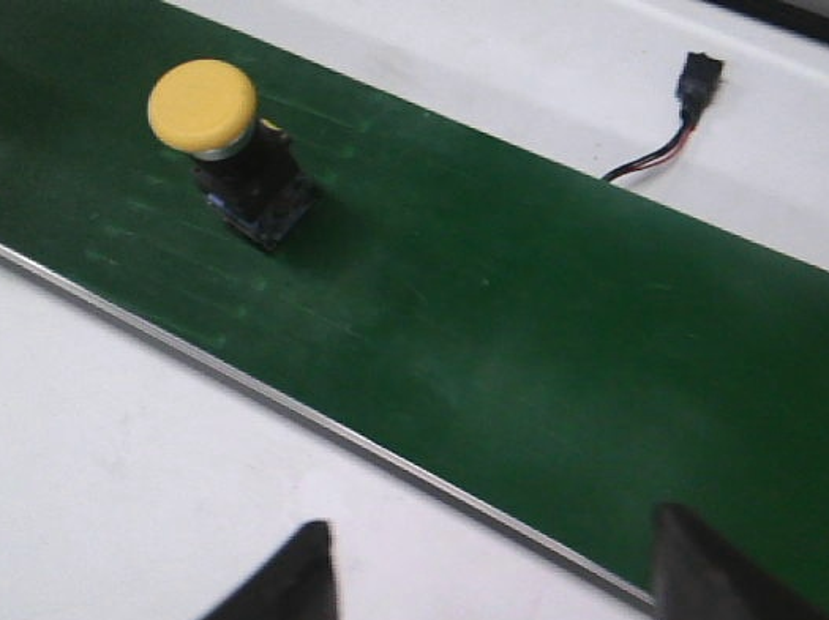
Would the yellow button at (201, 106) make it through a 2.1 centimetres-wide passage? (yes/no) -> no
